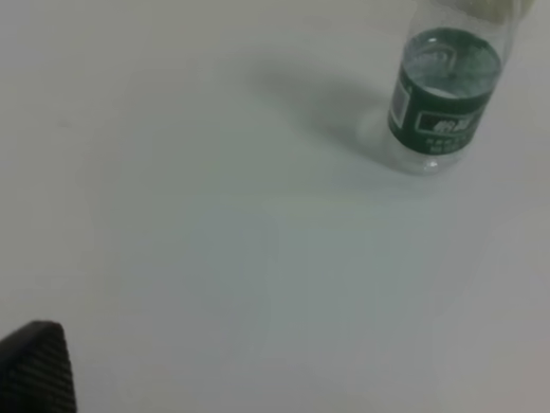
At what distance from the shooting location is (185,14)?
48.8cm

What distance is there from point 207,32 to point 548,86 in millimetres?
249

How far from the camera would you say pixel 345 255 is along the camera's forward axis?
36.1 cm

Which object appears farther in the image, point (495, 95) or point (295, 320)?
point (495, 95)

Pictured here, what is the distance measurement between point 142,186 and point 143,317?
0.287 feet

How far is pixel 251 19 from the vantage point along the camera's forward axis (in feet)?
1.601

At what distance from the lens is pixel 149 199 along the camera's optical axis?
1.246 feet

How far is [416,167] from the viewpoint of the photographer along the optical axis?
1.280 ft

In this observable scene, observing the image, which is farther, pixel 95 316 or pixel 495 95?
pixel 495 95

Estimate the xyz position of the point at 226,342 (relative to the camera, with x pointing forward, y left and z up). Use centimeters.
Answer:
(32.5, 2.4, -6.9)

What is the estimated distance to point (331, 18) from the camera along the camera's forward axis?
494 mm

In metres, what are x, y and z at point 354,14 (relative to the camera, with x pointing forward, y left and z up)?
(0.498, -0.062, 0.148)

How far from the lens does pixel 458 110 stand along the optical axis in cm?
34.2

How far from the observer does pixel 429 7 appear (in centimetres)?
32.3

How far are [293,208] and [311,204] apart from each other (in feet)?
0.036

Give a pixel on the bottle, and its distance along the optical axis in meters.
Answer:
(446,89), 0.333 meters

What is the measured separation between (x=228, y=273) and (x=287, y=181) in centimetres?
7.5
